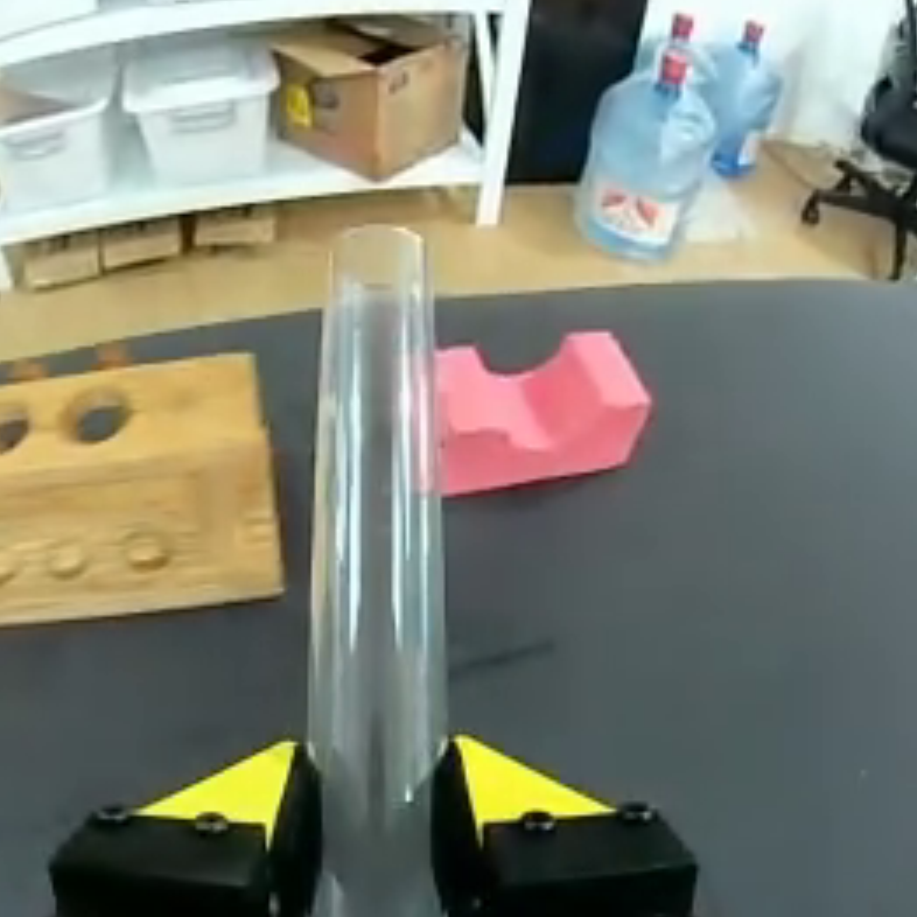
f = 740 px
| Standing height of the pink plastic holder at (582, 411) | 3.9 centimetres. |
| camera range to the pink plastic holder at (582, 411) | 27.6 centimetres. |
